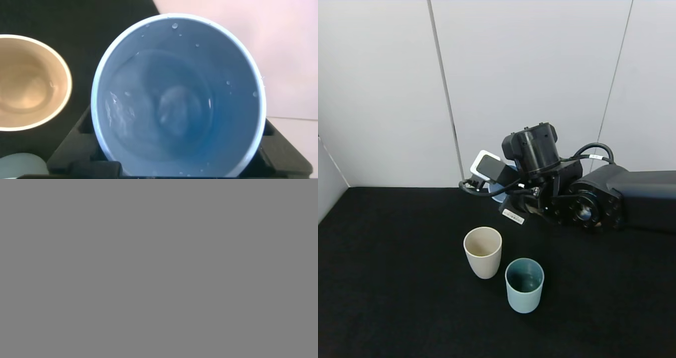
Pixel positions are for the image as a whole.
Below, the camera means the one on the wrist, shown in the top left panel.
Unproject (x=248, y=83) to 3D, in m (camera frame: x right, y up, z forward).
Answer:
(0.047, 0.004, 0.083)

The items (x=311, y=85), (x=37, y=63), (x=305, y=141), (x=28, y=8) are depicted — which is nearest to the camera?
(x=37, y=63)

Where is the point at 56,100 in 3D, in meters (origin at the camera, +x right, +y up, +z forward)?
(-0.118, -0.010, 0.187)

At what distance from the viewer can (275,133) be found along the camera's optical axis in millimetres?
81

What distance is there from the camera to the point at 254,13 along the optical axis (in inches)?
11.84

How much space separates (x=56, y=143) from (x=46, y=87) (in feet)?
0.266

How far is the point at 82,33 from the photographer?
0.266 meters

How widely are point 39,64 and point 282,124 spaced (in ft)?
1.487

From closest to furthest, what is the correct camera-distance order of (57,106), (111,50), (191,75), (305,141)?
(111,50), (191,75), (57,106), (305,141)

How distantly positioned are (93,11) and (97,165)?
28.7 cm

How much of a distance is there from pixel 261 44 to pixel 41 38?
1.249ft

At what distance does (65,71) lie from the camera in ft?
0.495

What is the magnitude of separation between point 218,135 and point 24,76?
0.245 meters

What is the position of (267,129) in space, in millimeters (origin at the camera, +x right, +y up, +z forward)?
(57, -20, 83)

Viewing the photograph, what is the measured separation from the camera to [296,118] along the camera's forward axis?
32.4 centimetres

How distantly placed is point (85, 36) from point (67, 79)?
0.146 m

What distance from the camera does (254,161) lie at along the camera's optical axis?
0.075 metres

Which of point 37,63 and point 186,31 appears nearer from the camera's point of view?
point 186,31

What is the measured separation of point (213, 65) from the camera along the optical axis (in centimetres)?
10.1

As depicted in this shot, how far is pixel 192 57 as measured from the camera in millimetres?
106

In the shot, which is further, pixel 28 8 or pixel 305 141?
pixel 305 141

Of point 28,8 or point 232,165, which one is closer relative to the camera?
point 232,165

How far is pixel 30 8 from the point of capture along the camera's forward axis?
0.226 m
